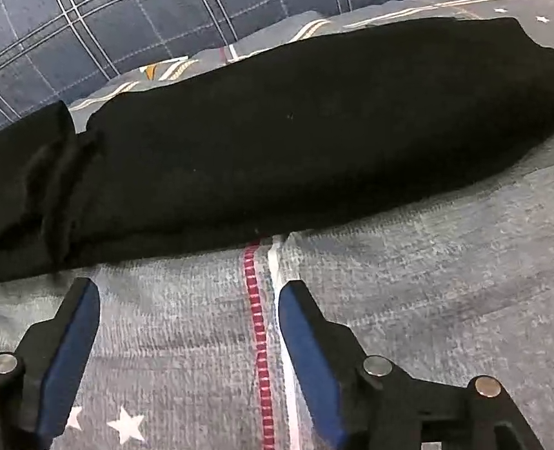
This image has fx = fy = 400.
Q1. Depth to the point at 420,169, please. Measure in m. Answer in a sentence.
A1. Measured from the camera, the point at 420,169 is 0.183 m away.

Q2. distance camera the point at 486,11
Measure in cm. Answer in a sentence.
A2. The point at 486,11 is at a depth of 31.2 cm.

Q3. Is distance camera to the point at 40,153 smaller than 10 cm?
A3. No.

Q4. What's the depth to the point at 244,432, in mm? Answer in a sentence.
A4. The point at 244,432 has a depth from the camera of 141 mm.

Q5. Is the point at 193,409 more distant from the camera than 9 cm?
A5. Yes.

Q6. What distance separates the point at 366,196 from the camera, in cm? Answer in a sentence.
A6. In camera coordinates, the point at 366,196 has a depth of 18.5 cm.

